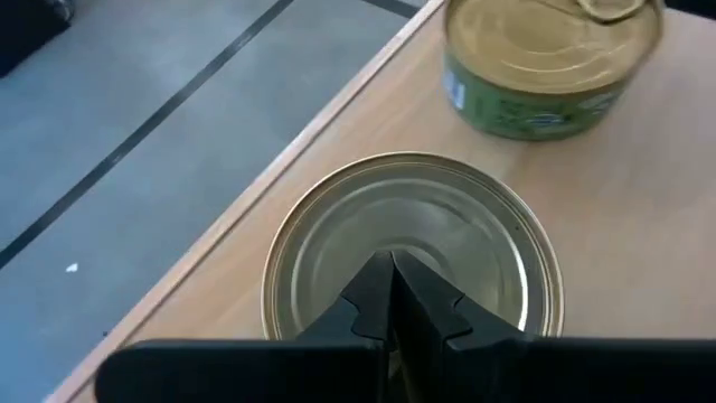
I need to know if the silver-topped tin at (420, 213) is closer than 70 mm to the camera. Format: JSON -> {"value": false}
Are the camera and the point at (112, 219) separated by more than 600 mm? Format: JSON -> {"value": true}
Can you estimate how far the point at (270, 314) is from the silver-topped tin at (420, 213), in mm? Format: JSON -> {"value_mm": 64}
